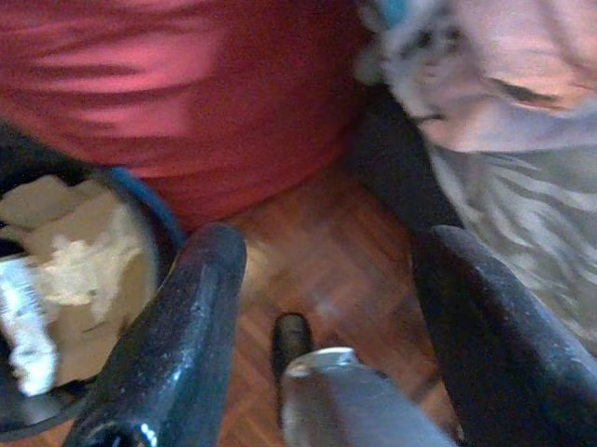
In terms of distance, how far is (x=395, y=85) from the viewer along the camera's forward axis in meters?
0.379

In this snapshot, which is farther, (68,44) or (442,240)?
(68,44)

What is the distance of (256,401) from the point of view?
61.4cm

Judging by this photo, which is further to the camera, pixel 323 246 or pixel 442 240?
pixel 323 246

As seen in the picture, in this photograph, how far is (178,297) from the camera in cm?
6.6

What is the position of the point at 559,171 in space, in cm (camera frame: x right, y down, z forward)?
(23.0, -4.4, 32.7)

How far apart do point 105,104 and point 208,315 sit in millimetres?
281

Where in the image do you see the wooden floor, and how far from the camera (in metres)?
(326, 251), 0.658 metres

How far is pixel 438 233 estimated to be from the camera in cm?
9.1

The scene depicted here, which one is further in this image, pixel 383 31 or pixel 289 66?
pixel 289 66

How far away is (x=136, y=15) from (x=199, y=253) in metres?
0.207

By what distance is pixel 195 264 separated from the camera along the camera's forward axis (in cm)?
7.4

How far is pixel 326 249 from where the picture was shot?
0.658 metres

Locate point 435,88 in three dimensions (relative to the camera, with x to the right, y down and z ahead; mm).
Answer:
(123, -121, 338)

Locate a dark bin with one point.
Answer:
[153,218]

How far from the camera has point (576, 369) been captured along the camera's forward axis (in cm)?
5.4

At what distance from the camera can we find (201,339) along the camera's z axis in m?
0.061

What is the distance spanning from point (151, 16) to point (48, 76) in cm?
8.2

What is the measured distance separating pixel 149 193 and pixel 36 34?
221mm
